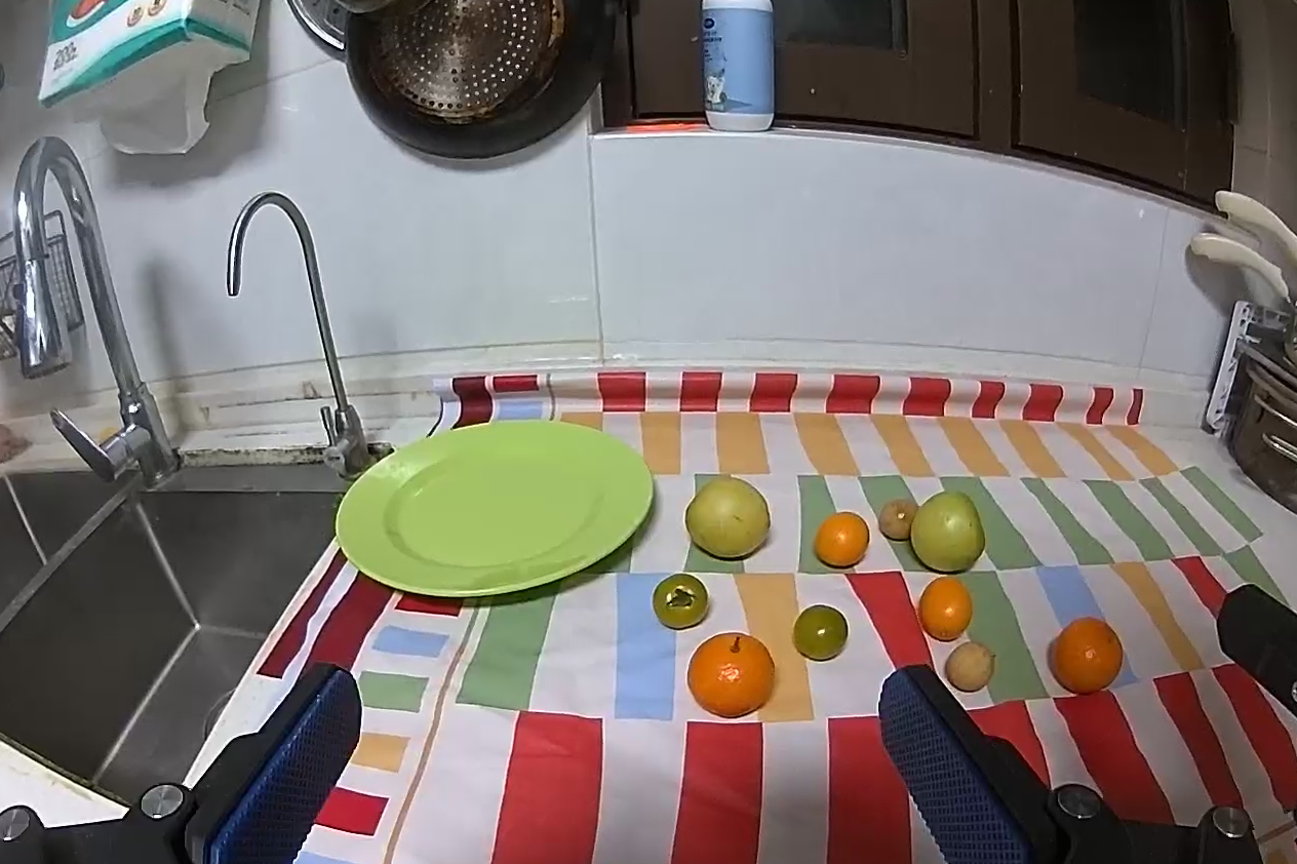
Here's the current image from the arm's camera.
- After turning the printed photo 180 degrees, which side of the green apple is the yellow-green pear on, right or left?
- right
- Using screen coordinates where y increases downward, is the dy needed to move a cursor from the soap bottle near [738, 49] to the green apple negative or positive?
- positive
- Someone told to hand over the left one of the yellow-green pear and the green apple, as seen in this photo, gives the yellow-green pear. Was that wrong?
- no
